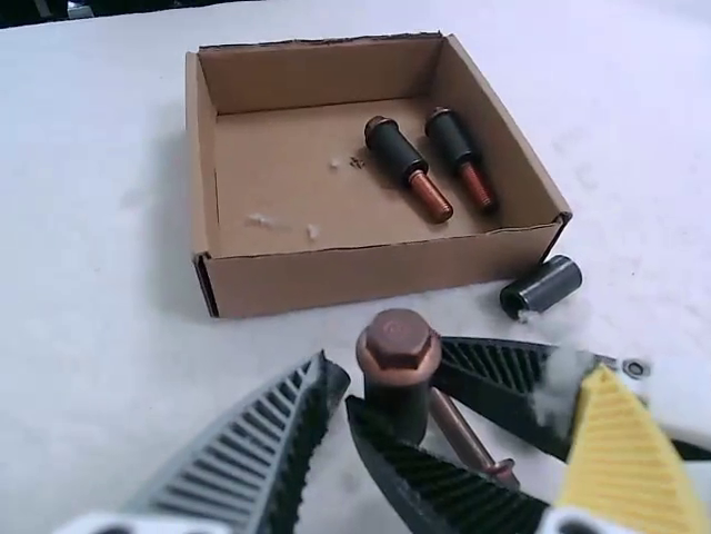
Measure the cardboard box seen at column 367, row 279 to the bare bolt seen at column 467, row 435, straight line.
75 mm
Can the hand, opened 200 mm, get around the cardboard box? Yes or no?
yes
